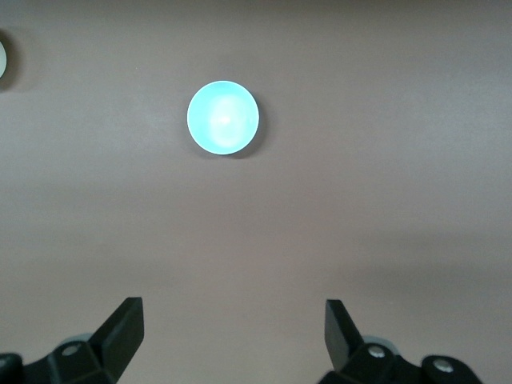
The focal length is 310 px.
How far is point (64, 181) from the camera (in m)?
0.593
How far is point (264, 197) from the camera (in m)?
0.562
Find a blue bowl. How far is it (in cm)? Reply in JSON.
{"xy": [222, 115], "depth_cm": 54.9}
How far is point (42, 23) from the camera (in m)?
0.567
